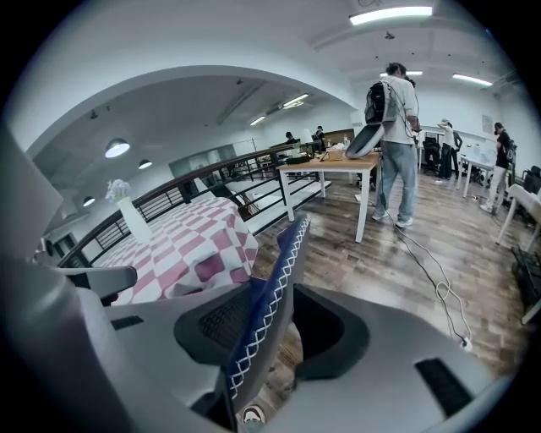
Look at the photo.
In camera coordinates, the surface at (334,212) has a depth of 1.7 metres.
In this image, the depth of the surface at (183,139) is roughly 4.1 metres.
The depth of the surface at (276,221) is 1.8 metres.
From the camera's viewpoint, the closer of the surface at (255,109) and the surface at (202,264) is the surface at (202,264).
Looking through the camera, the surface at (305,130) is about 1.4 metres away.
